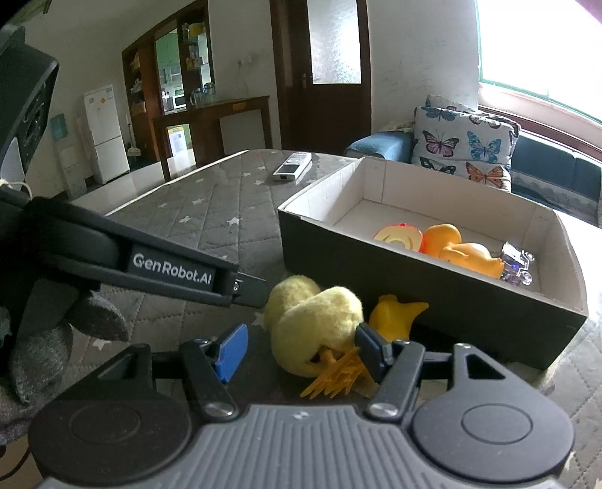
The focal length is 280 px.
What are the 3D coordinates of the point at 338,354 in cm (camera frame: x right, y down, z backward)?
(2.2, 5.5, -15.8)

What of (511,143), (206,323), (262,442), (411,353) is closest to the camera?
(262,442)

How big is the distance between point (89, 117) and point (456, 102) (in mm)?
4255

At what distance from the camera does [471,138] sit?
1239 millimetres

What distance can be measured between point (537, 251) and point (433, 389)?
0.858ft

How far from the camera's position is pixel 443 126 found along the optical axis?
1316mm

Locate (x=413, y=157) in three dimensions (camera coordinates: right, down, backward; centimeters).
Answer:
(65.7, -59.6, -145.7)

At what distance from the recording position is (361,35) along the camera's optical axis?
4.989 feet

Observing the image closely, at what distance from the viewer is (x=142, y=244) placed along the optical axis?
0.077 m

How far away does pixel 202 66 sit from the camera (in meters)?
2.597

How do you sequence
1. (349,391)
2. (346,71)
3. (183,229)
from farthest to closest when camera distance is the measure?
(346,71) → (183,229) → (349,391)

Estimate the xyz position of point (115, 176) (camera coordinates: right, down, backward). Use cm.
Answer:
(-266.3, -120.6, -326.0)

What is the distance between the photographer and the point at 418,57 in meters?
1.417

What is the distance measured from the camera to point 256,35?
6.255 feet

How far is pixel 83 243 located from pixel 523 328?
25.1cm

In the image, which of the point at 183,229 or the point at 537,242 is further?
the point at 183,229

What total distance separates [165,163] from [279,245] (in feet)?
8.594

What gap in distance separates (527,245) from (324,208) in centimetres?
27.5

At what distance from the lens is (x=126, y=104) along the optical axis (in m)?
3.439

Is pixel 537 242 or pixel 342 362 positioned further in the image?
pixel 537 242

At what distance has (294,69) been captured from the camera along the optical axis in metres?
2.115

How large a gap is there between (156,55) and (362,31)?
345.6cm

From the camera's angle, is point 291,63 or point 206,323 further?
point 291,63
